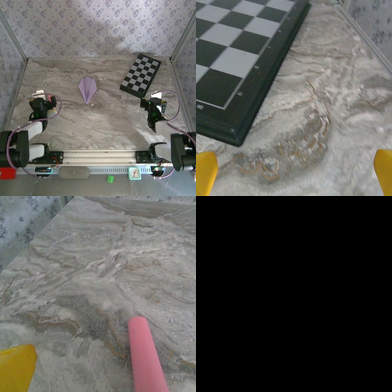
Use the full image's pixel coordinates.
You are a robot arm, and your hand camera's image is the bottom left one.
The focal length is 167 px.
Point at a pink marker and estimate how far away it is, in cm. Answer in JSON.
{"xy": [145, 354], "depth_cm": 15.0}
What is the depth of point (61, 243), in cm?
30.7
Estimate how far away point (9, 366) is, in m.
0.072
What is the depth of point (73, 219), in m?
0.362
